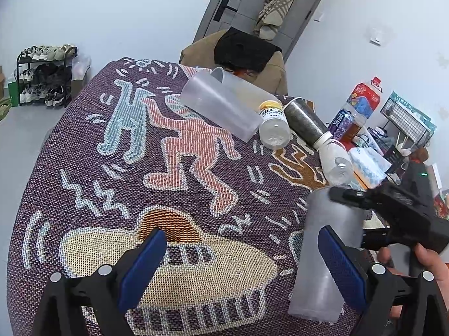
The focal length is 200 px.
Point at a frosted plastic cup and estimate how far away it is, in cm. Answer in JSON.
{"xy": [204, 93], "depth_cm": 34.8}
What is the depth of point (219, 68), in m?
0.409
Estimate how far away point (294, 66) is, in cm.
161.9
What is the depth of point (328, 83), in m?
1.279
